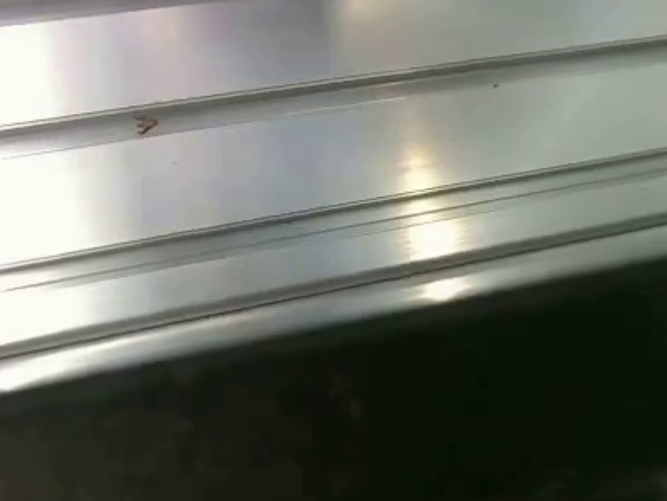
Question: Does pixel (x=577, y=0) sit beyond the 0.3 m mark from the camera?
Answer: No.

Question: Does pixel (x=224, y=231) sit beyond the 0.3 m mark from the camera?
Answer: No.

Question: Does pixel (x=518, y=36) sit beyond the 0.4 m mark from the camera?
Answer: No.

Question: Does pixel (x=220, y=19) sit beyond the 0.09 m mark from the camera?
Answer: Yes.

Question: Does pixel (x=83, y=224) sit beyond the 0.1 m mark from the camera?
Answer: Yes.

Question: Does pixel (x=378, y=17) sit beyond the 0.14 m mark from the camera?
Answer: Yes.

